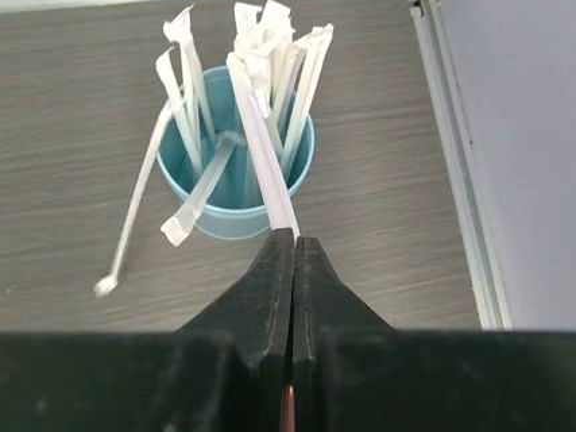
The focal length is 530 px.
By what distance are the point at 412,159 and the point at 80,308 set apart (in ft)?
1.124

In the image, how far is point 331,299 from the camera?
9.5cm

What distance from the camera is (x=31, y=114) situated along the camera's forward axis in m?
0.493

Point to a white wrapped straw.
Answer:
(267, 150)

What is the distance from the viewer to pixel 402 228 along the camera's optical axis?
519mm

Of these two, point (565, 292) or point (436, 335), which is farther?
point (565, 292)

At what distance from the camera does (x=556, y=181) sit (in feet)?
1.435

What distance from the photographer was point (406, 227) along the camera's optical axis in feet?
1.707

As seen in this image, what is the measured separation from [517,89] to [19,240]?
1.540ft

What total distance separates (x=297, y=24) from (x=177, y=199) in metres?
0.218

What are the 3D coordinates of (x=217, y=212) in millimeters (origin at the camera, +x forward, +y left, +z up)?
(353, 46, 3)

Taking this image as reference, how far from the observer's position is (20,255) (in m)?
0.474

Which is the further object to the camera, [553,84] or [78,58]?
[78,58]

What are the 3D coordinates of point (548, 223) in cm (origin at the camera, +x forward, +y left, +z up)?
(45.8, -22.9, -0.6)

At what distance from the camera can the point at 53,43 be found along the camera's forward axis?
0.505m

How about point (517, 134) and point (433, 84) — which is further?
point (433, 84)

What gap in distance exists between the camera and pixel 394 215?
52.1 cm

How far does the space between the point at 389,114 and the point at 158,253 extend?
26.6 cm

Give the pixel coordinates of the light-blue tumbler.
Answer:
(234, 184)
